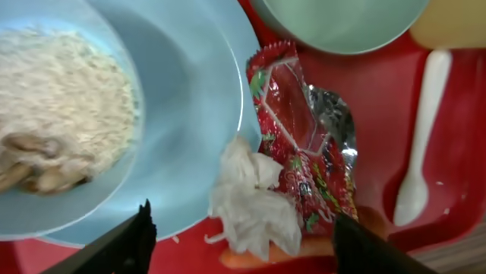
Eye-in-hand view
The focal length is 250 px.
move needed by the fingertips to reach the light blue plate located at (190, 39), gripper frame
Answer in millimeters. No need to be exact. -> 34 to the left, then 59 up, then 101 forward
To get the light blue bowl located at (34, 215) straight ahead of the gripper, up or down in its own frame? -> down
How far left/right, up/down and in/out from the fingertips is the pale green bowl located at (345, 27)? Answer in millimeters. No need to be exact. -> 76 to the right, then 66 up, then 128 forward
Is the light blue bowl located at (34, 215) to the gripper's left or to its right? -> left
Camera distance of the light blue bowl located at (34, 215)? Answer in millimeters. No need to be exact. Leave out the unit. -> 133
